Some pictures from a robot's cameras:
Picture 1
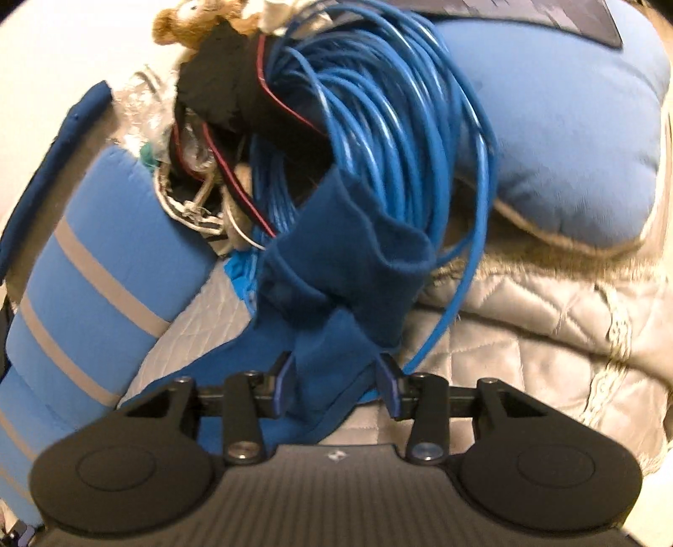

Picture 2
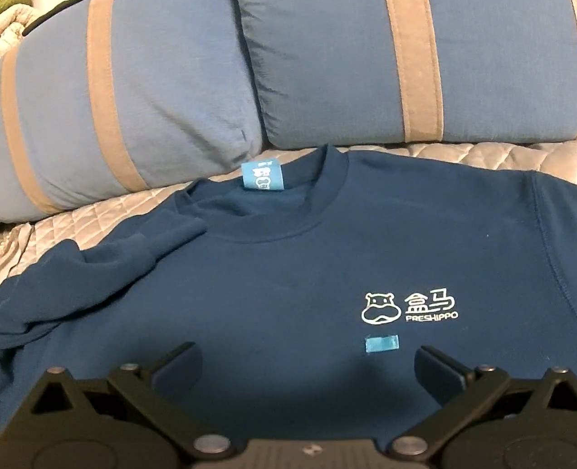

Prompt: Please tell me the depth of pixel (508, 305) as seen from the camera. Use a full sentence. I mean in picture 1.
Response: The range from the camera to pixel (508, 305) is 16.0 cm.

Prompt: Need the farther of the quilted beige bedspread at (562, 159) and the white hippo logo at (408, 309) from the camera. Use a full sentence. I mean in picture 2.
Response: As for the quilted beige bedspread at (562, 159) and the white hippo logo at (408, 309), the farther away is the quilted beige bedspread.

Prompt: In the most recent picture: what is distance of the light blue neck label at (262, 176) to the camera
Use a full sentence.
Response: The distance from the camera to the light blue neck label at (262, 176) comes out to 31.9 cm.

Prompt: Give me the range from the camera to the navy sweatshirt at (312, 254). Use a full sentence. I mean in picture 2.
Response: The camera is separated from the navy sweatshirt at (312, 254) by 25.0 cm.

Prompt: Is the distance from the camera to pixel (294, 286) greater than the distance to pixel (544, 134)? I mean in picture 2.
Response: no

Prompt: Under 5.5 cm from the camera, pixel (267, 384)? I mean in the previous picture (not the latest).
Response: no

